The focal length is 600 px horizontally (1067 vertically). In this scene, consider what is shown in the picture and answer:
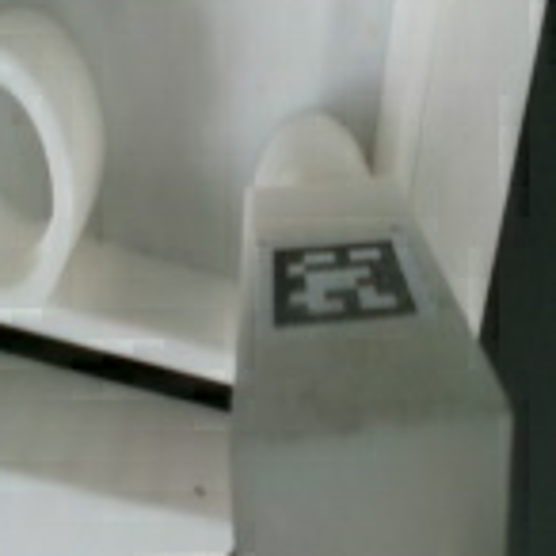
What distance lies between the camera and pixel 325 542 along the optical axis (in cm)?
6.7

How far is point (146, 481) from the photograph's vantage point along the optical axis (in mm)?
147

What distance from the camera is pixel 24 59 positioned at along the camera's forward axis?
128 mm

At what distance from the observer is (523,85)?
0.12m

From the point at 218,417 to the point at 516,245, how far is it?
8.4 centimetres

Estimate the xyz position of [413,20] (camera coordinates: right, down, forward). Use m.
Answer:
(0.029, -0.031, 0.127)

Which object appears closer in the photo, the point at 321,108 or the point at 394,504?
the point at 394,504

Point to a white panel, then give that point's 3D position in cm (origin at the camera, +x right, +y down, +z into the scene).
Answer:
(215, 55), at (-1.5, -3.0, 14.8)

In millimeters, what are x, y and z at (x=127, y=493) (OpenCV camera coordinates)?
(-35, 28, 144)

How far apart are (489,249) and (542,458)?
0.07 meters

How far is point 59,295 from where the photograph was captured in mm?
139

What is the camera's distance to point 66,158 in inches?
5.02

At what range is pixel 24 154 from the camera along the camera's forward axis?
0.15m

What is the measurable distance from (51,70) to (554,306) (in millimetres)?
133

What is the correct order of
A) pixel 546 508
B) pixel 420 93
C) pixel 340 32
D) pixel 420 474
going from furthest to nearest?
pixel 546 508
pixel 340 32
pixel 420 93
pixel 420 474

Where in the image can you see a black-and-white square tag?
(344, 279)

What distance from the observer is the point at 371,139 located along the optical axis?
0.499ft

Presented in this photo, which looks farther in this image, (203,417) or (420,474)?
(203,417)

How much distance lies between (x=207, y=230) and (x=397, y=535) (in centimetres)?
9.8
